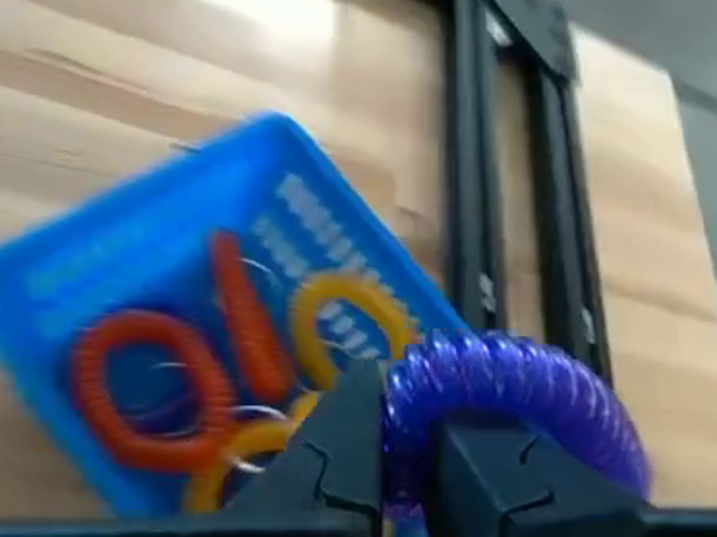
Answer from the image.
<question>Estimate the distance from the camera to the blue basket @ (x=101, y=275).</question>
<answer>approx. 18.7 cm</answer>
<question>How far into the scene is pixel (x=588, y=393), counting from the camera?</question>
<answer>approx. 8.9 cm</answer>
<question>What's the depth to pixel (x=223, y=14)?</question>
<answer>approx. 30.0 cm</answer>
<question>what's the real distance pixel (x=223, y=14) to the blue basket @ (x=101, y=275)</question>
<answer>approx. 16.9 cm</answer>
